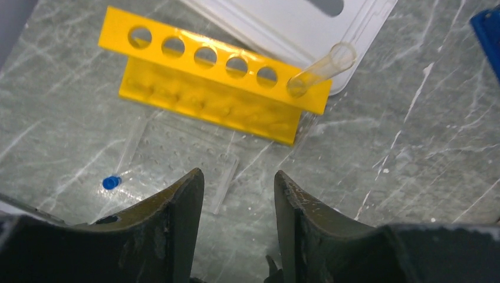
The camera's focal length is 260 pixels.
Query: From the tips of the fingers, how far forward along the approach axis is the spot at <295, 29>? In metres, please.
Result: About 0.247 m.
Query: Give me the depth of the yellow tube rack at <201, 88>. In metres, please.
Result: About 0.319 m.
Query: How far left or right of the fingertips is the yellow tube rack at <201, 88>? In metres, please.
Result: Left by 0.056 m.
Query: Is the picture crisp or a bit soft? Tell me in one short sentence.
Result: The picture is a bit soft and low in detail.
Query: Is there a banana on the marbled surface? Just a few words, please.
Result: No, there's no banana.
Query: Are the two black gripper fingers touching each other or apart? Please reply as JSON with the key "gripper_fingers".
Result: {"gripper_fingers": "apart"}
